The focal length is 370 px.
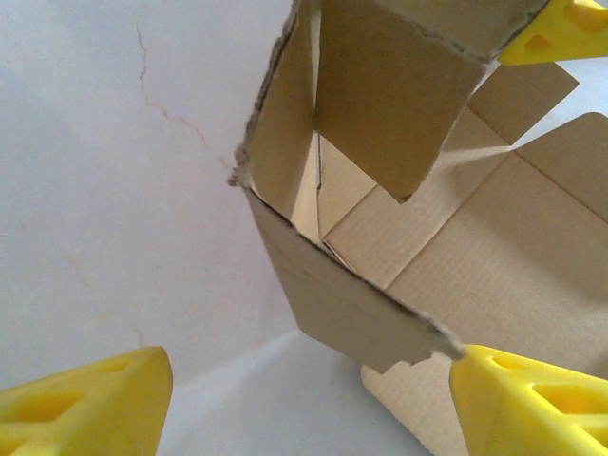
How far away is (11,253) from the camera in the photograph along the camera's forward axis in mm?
238

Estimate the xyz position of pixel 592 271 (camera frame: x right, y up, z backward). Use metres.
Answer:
(0.183, -0.028, -0.235)

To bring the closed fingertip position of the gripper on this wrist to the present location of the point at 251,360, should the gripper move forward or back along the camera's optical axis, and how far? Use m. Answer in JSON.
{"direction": "forward", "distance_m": 0.126}

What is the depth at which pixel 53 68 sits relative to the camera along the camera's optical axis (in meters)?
0.28

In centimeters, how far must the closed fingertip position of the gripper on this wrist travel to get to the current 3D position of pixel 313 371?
13.4

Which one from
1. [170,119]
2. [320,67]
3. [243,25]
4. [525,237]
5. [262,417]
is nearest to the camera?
[320,67]

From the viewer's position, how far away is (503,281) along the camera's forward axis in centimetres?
23.3

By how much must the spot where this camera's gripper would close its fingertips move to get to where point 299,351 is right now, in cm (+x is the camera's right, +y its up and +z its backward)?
(-0.4, -3.9, -12.7)

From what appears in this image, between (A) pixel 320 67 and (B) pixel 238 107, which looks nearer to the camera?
(A) pixel 320 67

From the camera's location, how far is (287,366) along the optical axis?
218mm

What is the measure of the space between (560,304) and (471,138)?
123mm

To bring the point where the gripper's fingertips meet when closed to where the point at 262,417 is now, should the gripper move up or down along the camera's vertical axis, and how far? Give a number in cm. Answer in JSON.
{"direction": "down", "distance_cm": 7.3}

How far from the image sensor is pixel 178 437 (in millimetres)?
207

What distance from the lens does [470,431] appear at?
0.278 ft

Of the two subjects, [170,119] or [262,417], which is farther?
[170,119]

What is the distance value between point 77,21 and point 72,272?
8.04 inches

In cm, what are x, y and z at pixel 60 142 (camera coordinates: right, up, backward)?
(-17.3, 6.0, -26.2)

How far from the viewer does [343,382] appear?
0.708 ft

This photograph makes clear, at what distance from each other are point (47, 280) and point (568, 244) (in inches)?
13.14

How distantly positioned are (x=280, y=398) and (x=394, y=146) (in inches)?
6.53

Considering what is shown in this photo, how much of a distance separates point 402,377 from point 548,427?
16.9cm

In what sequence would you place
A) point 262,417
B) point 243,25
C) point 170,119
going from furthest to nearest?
point 243,25, point 170,119, point 262,417

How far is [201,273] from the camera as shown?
0.23 meters

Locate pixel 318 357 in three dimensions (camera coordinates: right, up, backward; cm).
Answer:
(0.8, -7.7, -22.0)

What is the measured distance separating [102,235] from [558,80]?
0.991ft

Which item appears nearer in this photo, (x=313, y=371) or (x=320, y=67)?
(x=320, y=67)

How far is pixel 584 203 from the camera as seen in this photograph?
245 millimetres
